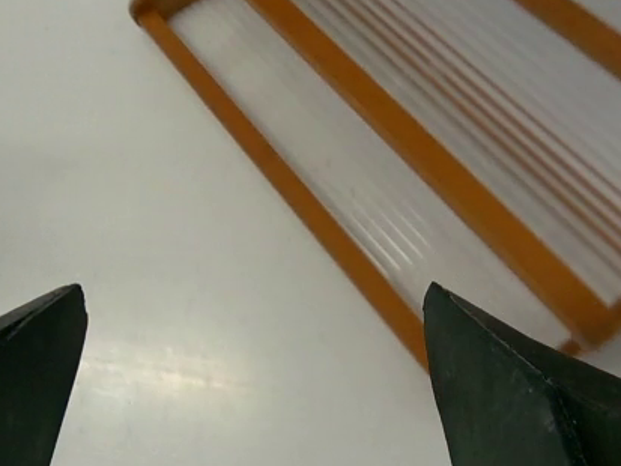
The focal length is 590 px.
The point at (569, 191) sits 47.1cm from the camera.
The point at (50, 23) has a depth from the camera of 61.4cm.
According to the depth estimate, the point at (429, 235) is 47.3cm from the camera.
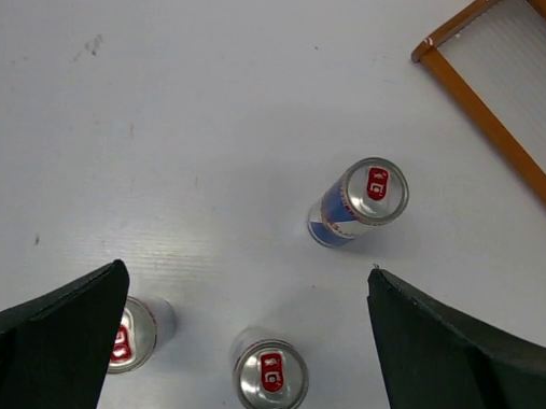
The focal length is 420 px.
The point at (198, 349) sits 40.0cm from the camera.
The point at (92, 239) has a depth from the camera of 41.1cm.
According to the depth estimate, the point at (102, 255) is 40.9cm from the camera.
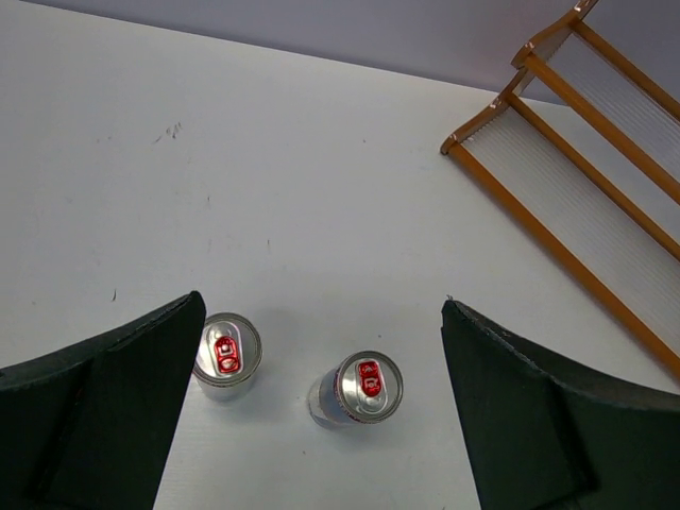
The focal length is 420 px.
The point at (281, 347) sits 43.0cm from the camera.
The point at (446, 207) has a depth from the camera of 55.6cm.
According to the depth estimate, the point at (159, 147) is 49.2cm from the camera.
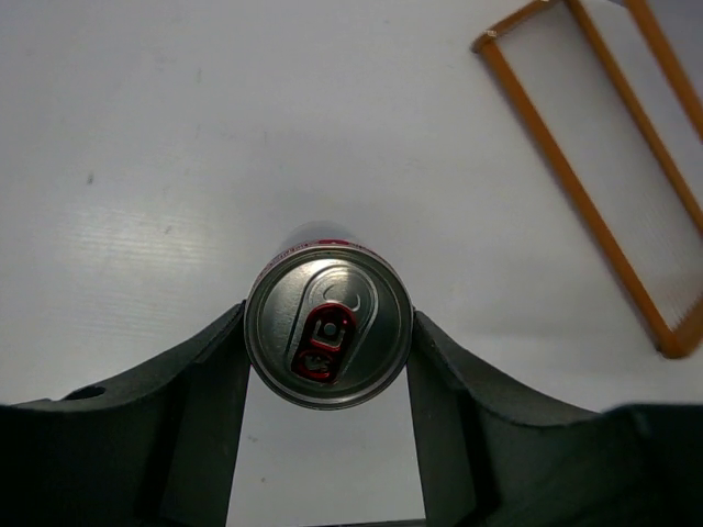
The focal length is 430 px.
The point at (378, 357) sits 13.3cm from the camera.
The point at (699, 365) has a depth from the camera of 60.6cm.
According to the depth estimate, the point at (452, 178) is 50.4cm from the camera.
